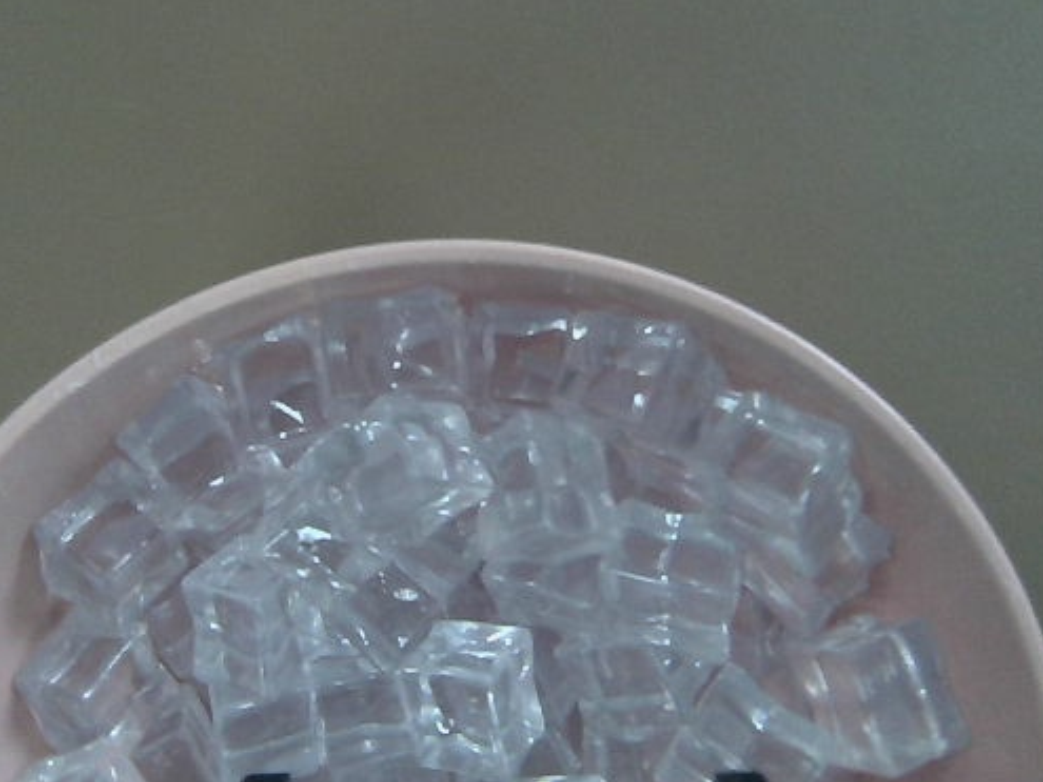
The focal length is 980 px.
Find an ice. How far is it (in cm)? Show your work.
Position in the image: (470, 679)
Edge pixels: (411, 709), (534, 691)
Apparent size = sqrt((534 - 411)^2 + (709 - 691)^2) = 124 px
Real size ≈ 2.5 cm
Distance from the camera = focal length * real size / apparent size = 980 * 2.5 / 124 = 19.8 cm
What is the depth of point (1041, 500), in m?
0.254
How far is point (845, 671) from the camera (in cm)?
18.8
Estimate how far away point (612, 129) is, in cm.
24.5
